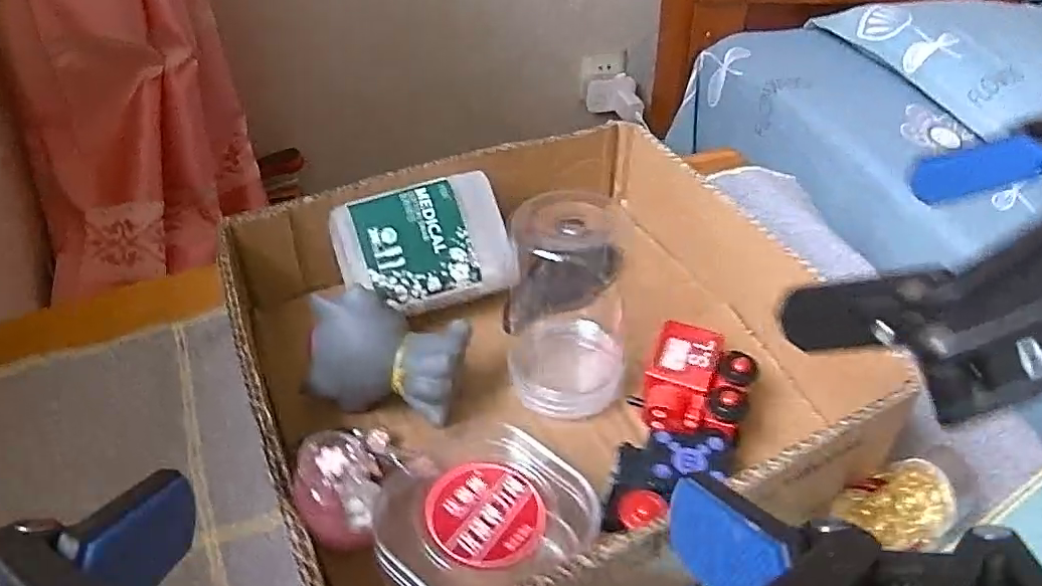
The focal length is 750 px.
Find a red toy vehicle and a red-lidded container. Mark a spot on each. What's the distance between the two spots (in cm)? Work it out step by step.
Red toy vehicle: pixel (695, 386), depth ≈ 31.0 cm
Red-lidded container: pixel (489, 513), depth ≈ 25.9 cm
Difference across the image ≈ 10.1 cm
Depth difference = 31.0 − 25.9 = 5.1 cm
Total distance = √(difference across the image² + depth difference²) = √(10.1² + 5.1²) = 11.3 cm
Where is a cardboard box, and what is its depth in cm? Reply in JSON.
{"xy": [271, 258], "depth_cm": 39.7}
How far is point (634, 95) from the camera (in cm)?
118.5
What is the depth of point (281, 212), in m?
0.38
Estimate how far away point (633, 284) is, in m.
0.41
